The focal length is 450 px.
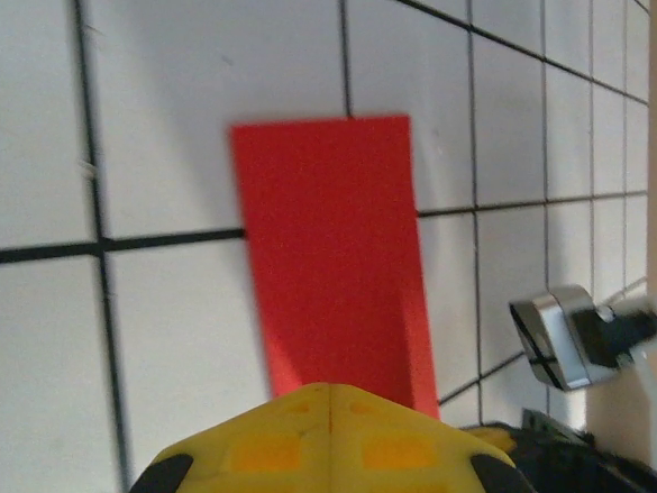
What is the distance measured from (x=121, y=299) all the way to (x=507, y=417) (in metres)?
0.260

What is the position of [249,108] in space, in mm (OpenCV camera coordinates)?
(-27, -47, 150)

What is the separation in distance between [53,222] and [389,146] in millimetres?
137

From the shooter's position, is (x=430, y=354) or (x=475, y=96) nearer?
(x=430, y=354)

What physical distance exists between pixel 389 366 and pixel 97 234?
0.138 m

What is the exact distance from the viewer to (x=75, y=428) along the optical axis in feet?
0.382

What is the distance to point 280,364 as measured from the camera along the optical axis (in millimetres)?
162

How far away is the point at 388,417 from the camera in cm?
7.6

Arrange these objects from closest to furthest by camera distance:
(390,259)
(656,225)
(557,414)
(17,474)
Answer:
(17,474) < (390,259) < (557,414) < (656,225)

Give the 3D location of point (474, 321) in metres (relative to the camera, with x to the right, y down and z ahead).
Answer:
(0.084, 0.043, 0.258)

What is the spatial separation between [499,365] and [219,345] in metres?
0.201

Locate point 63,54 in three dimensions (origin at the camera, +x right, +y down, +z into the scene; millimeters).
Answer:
(-68, -49, 112)

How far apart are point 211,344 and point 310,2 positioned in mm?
130

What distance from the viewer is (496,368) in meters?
0.279

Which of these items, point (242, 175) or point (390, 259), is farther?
point (390, 259)

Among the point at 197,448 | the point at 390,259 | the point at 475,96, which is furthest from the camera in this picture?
the point at 475,96

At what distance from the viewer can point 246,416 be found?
0.076m

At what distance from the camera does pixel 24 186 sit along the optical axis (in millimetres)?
107

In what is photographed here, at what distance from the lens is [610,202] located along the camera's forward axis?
42.6 cm

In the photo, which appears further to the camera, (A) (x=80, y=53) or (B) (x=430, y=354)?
(B) (x=430, y=354)

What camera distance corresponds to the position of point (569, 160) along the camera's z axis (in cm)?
35.1

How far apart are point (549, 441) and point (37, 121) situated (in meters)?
0.210

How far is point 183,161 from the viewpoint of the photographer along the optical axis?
0.442ft
